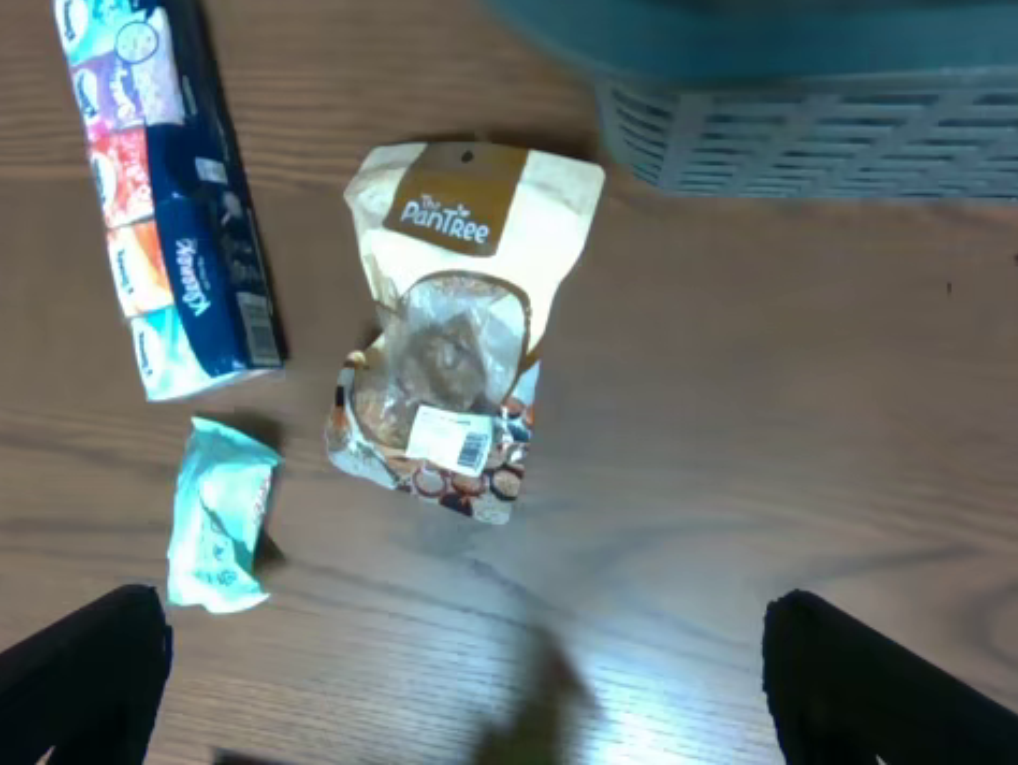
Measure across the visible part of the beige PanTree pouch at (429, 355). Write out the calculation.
Actual span ~ 21.1 cm
Edges: (393, 489), (486, 145)
Span in pixels = sqrt((486 - 393)**2 + (489 - 145)**2) = 356 px
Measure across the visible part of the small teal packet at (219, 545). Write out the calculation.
Actual span ~ 11.4 cm
Edges: (214, 611), (229, 429)
Span in pixels = sqrt((229 - 214)**2 + (611 - 429)**2) = 183 px
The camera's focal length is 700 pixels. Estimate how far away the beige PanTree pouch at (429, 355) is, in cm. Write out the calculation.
Depth = focal length * actual span / span in pixels = 700 * 21.1 / 356 = 41.5 cm
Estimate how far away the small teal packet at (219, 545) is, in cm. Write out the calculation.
Depth = focal length * actual span / span in pixels = 700 * 11.4 / 183 = 43.6 cm
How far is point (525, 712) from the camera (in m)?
0.436
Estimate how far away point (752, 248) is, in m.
0.410
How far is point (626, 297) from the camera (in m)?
0.423
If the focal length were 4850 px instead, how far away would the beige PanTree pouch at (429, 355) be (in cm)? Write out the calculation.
Depth = focal length * actual span / span in pixels = 4850 * 21.1 / 356 = 287.5 cm
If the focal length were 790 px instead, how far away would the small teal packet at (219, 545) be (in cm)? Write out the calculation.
Depth = focal length * actual span / span in pixels = 790 * 11.4 / 183 = 49.2 cm
